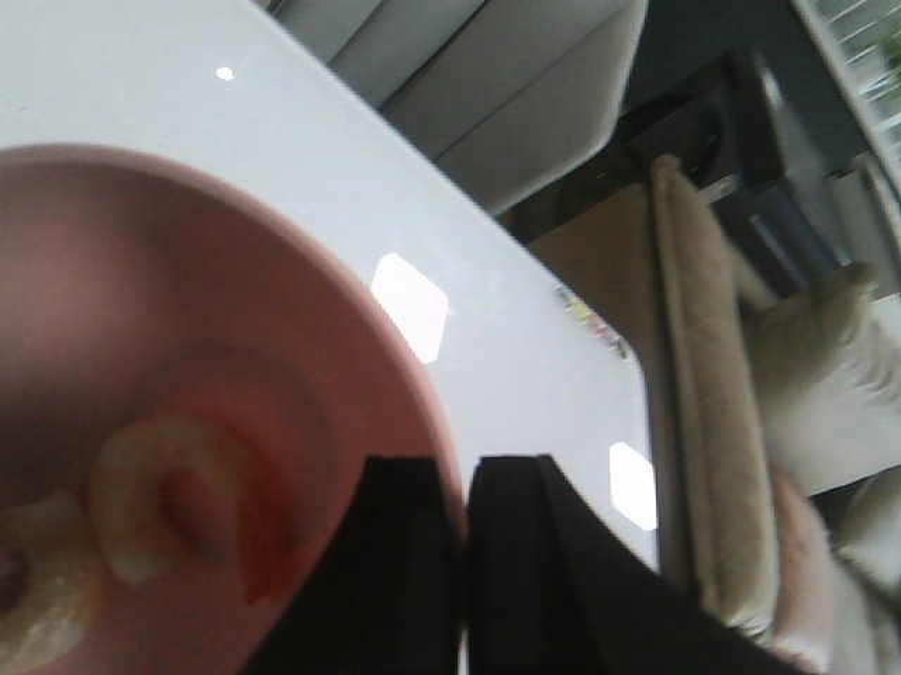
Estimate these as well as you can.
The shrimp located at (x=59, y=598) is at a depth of 0.161m.
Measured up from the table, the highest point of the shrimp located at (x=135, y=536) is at 0.191m.
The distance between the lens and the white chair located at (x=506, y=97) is 1.046m.
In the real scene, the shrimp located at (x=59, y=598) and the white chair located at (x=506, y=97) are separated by 0.988m, point to point.
